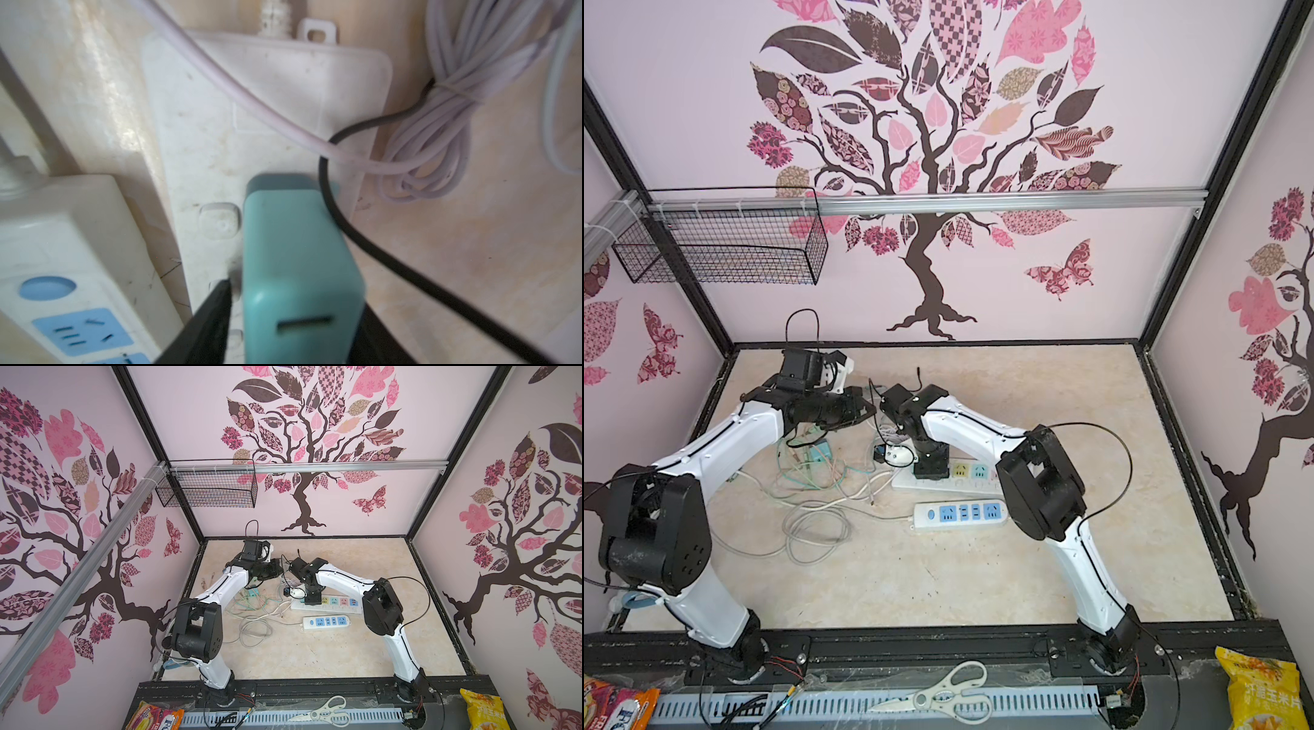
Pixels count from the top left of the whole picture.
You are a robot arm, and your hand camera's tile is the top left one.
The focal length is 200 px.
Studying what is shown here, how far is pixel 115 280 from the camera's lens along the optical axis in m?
0.09

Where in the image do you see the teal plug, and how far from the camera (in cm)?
(296, 252), 4.6 cm

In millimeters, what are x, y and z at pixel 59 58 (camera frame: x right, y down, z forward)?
(-83, -40, 76)

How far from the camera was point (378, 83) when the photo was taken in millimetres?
68

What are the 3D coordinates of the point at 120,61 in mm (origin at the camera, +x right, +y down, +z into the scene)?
(-63, -40, 79)

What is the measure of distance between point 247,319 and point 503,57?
0.411ft

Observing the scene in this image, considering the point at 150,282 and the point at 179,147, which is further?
the point at 150,282

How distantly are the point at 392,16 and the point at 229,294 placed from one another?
0.13 metres

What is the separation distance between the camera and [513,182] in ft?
0.47

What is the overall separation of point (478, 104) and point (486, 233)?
0.14 metres

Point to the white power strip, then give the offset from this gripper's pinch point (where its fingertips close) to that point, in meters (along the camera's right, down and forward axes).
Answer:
[276, 76], offset (-0.001, -0.078, -0.032)

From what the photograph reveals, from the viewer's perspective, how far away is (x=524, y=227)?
6.76 inches

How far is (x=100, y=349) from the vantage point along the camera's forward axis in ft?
0.36

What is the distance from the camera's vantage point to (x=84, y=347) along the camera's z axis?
10.7 centimetres

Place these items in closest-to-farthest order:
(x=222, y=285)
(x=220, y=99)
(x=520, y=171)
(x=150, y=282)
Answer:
(x=220, y=99), (x=222, y=285), (x=150, y=282), (x=520, y=171)

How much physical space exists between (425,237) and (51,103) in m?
0.23

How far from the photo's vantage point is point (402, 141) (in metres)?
0.10

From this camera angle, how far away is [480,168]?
0.13m

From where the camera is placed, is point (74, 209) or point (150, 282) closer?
point (74, 209)
